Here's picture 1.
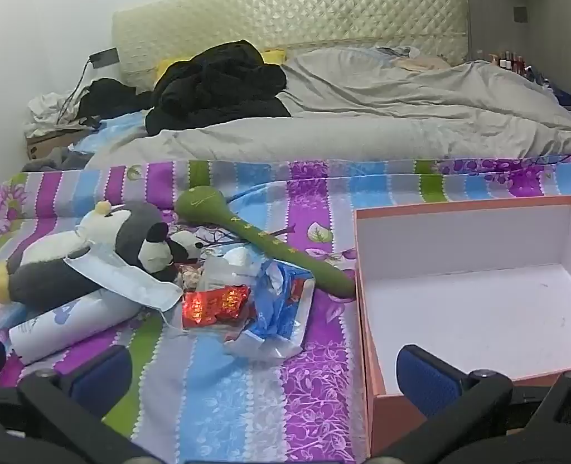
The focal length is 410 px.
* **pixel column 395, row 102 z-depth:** 111.7 centimetres
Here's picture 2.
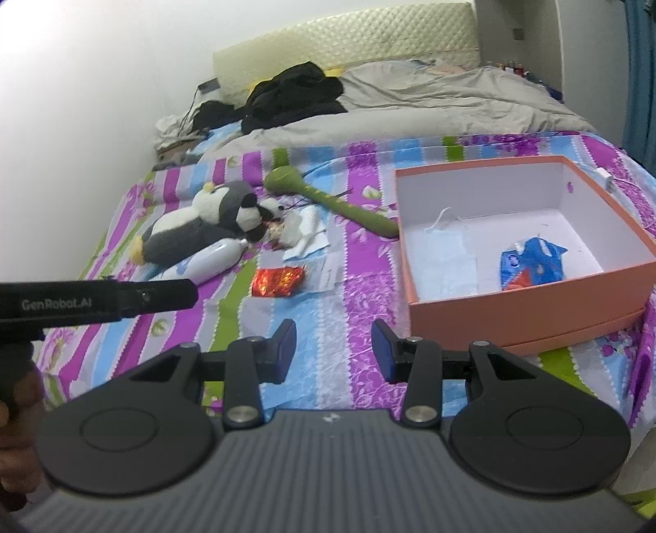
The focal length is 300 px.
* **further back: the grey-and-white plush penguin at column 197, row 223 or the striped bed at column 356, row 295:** The grey-and-white plush penguin
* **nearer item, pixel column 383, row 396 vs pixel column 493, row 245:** Pixel column 383, row 396
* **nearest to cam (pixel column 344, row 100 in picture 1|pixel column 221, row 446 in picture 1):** Pixel column 221, row 446 in picture 1
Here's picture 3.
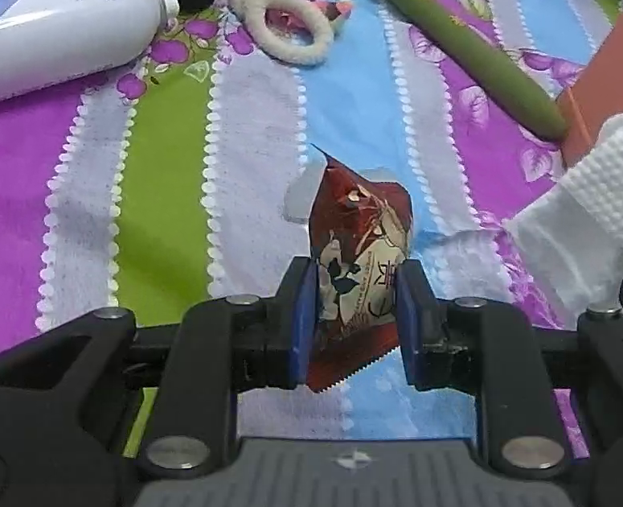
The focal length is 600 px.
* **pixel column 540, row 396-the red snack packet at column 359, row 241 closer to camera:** Pixel column 540, row 396
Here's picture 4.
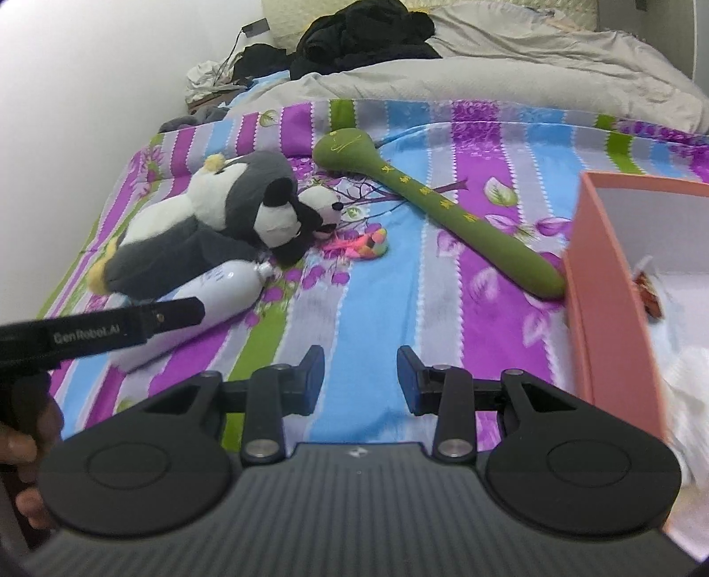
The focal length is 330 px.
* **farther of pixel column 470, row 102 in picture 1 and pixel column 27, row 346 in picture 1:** Pixel column 470, row 102 in picture 1
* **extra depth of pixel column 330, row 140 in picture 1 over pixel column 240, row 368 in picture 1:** 39.8 centimetres
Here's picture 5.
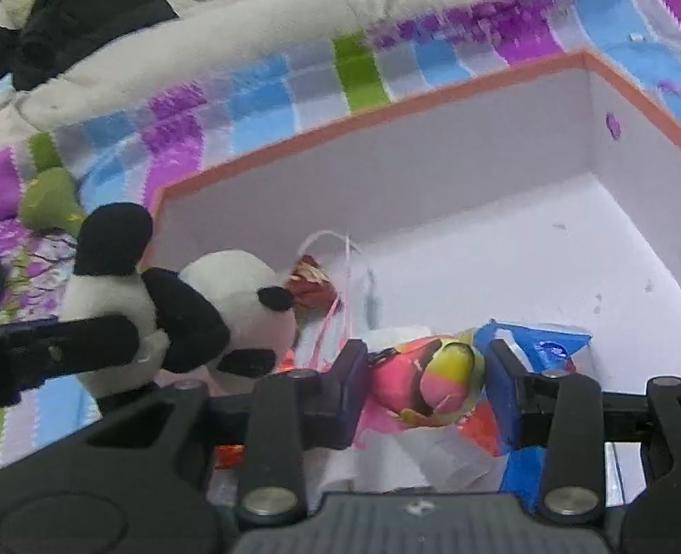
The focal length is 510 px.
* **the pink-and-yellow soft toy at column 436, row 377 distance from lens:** 12.9 centimetres
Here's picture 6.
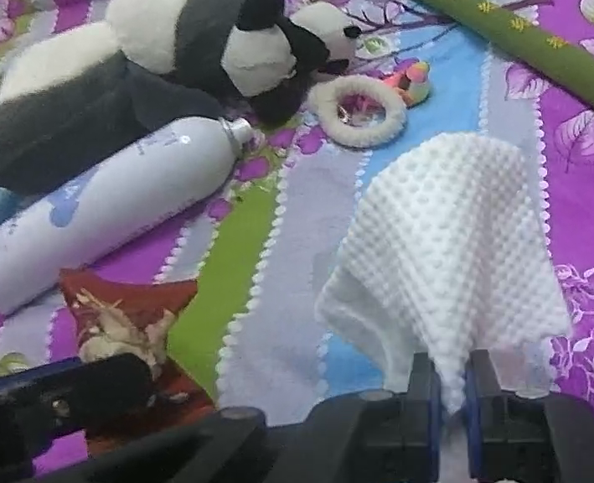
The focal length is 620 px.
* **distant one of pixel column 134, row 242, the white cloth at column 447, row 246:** Pixel column 134, row 242
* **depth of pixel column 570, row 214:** 33.6 centimetres
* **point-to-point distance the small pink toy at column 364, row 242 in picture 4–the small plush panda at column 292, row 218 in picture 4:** 8.6 centimetres
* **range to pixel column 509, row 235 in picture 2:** 48.1 centimetres
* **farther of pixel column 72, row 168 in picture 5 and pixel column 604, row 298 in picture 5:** Pixel column 72, row 168 in picture 5
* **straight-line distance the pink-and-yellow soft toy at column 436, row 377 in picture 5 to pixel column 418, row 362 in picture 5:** 0.7 centimetres
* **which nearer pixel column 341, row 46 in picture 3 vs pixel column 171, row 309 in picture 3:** Pixel column 171, row 309 in picture 3
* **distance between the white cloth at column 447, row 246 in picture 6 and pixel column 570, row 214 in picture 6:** 22.7 centimetres
